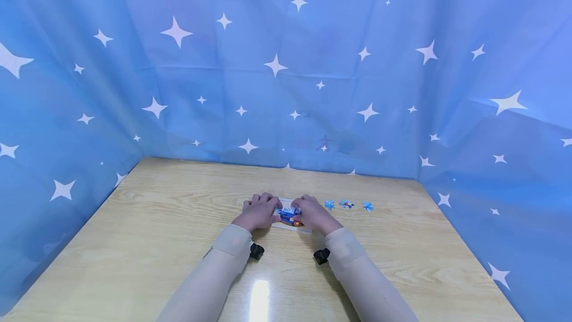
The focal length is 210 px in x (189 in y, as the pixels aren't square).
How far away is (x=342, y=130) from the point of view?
0.67 metres

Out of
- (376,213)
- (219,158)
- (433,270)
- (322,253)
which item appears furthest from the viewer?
(219,158)

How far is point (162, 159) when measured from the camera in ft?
2.32

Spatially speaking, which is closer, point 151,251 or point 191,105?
point 151,251

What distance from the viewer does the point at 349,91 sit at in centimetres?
58.1

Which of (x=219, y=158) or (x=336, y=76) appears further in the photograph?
(x=219, y=158)

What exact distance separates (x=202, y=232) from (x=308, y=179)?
1.205 feet

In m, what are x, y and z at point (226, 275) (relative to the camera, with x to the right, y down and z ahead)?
(-0.098, 0.235, 0.391)

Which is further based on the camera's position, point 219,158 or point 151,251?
point 219,158

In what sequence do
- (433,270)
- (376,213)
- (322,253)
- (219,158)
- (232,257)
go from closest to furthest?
(232,257) → (322,253) → (433,270) → (376,213) → (219,158)

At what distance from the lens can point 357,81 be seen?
56.3 cm

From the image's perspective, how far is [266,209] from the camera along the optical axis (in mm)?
529

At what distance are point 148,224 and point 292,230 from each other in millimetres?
358

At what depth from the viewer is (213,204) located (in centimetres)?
59.6

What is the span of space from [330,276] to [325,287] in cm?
2.8

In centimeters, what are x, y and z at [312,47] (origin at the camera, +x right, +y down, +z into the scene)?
(7.9, -30.4, 50.9)

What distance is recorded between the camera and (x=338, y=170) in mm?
765

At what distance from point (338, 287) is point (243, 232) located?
0.25 meters

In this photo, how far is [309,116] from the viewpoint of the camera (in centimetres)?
64.4

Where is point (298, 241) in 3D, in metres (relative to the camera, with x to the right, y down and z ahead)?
(0.046, 0.226, 0.530)

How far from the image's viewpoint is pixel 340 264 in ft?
1.36

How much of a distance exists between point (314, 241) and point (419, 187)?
0.48 m

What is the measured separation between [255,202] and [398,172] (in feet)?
1.74
